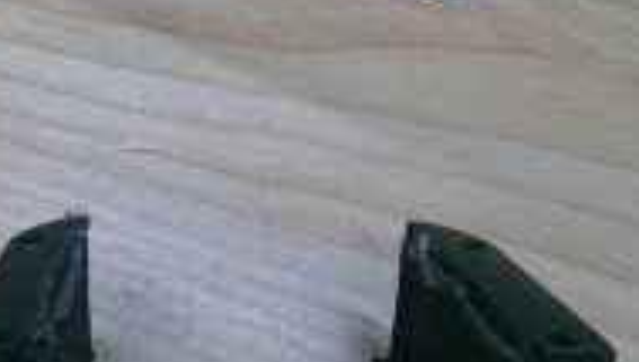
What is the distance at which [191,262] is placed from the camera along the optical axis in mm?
115

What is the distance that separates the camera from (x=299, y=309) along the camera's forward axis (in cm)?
11.3

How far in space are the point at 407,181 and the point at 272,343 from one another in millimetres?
39

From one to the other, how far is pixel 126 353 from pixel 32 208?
0.031m

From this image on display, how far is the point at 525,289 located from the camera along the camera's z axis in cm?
8.1

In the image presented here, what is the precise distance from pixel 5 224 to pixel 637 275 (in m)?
0.102

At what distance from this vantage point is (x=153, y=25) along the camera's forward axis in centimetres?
14.3

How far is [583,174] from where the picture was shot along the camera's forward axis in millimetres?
137

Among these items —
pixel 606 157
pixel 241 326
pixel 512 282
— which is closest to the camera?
pixel 512 282

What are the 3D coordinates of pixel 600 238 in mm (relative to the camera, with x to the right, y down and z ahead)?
(45, 10, 129)

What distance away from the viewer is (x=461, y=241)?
0.093 m

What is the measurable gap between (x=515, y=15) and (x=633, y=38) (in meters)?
0.023

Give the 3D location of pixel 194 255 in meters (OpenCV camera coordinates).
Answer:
(-0.020, 0.012, 0.116)

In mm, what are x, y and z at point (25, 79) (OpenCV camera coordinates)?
(-54, -19, 131)

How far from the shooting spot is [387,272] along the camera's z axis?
119 mm

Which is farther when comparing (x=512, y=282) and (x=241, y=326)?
(x=241, y=326)

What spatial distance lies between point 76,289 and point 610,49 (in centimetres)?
11.7

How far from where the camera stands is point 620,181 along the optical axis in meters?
0.137

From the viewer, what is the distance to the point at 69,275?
8.2cm

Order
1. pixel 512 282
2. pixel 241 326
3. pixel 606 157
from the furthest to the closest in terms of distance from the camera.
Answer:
pixel 606 157, pixel 241 326, pixel 512 282

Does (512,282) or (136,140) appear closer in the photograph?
(512,282)

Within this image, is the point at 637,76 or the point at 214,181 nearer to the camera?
the point at 214,181
